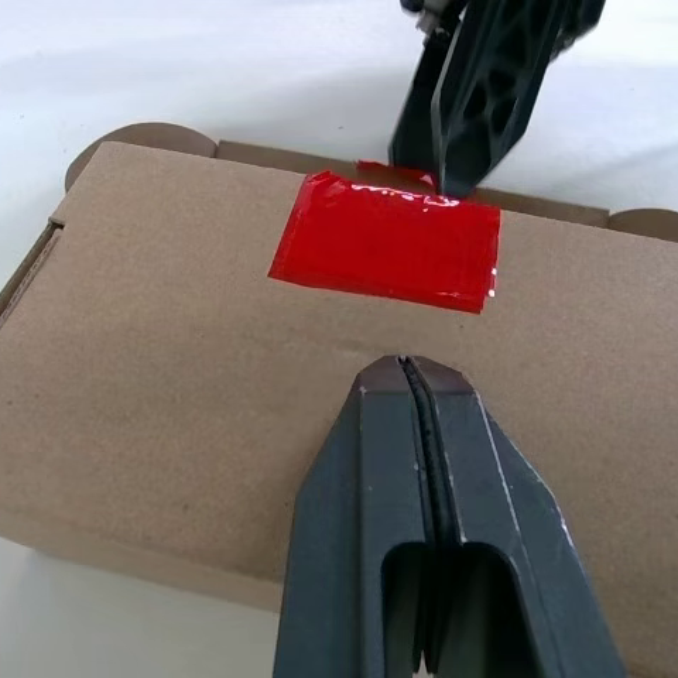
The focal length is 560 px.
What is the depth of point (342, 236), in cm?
11.9
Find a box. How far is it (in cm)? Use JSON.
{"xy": [129, 420], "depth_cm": 9.5}
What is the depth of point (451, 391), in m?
0.079
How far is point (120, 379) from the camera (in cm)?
10.0
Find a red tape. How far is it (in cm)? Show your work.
Location: (360, 239)
Opposite edges: (288, 223), (494, 267)
Size in the image = sqrt((494 - 288)**2 + (267 - 223)**2) = 211 px
Real size ~ 4.5 cm
Distance from the camera = focal length * real size / size in the image = 560 * 4.5 / 211 = 11.9 cm
